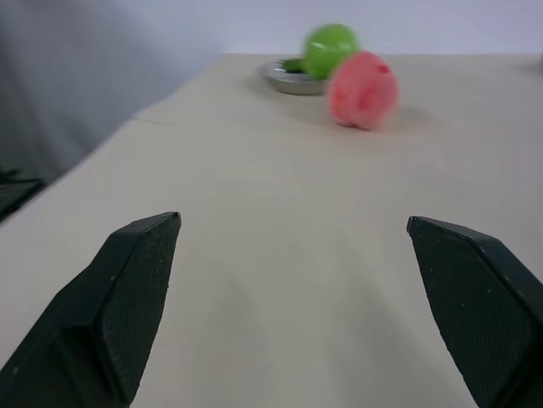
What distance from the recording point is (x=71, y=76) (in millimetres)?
836

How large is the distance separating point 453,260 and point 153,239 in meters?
0.072

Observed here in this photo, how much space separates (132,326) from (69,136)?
1.011 m

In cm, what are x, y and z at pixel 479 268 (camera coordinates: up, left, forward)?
(-1.3, -4.3, 6.9)

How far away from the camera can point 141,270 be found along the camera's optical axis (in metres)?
0.074

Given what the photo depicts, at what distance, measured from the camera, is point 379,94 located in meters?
0.322

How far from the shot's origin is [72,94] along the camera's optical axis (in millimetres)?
854

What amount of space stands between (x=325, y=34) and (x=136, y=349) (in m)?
0.487

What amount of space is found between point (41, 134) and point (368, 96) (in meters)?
0.940

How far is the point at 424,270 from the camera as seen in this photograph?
0.094 m

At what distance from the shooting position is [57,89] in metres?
0.851

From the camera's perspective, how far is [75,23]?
2.620ft

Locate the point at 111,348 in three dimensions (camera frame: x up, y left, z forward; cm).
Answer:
(-2.6, 2.9, 6.0)

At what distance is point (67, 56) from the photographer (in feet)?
2.691

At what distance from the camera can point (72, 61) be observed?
32.40 inches

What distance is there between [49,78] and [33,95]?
0.071 metres

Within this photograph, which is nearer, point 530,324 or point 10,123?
point 530,324

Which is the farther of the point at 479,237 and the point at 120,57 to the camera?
the point at 120,57

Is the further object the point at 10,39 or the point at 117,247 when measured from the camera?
the point at 10,39

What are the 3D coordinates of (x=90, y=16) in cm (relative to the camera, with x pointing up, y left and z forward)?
(44.3, 42.8, 79.2)
